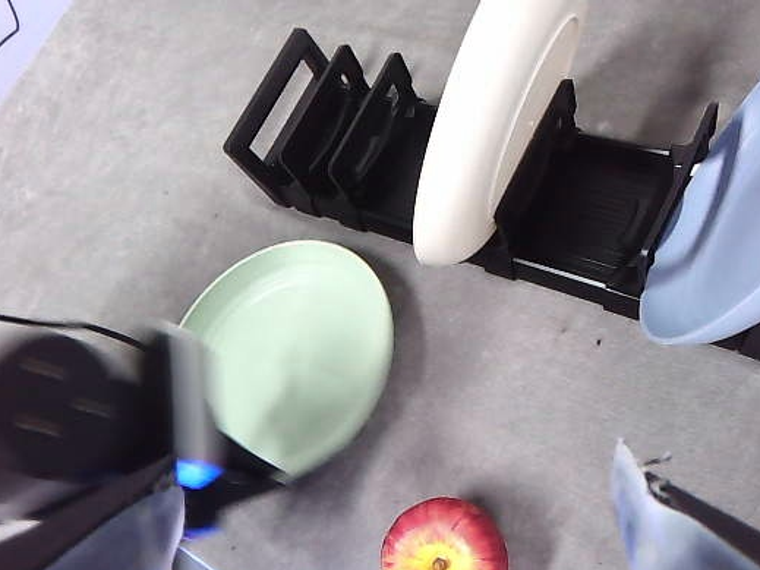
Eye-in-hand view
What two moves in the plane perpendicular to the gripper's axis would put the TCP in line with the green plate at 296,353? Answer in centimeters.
8.2 to the left, then 11.7 down
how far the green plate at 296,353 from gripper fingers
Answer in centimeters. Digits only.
39.0
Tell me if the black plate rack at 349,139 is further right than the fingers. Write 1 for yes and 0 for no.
0
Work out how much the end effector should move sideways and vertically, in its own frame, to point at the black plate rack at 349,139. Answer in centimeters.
3.7 to the left, then 4.1 up
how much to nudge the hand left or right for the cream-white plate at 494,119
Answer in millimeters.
44 to the right
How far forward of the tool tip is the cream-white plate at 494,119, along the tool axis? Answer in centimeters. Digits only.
21.9
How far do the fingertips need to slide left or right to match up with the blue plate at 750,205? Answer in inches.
7.9 to the right
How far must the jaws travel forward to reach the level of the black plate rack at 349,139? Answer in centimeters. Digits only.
37.9
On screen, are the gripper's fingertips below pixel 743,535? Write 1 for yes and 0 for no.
0
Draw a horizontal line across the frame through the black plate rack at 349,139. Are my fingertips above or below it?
below
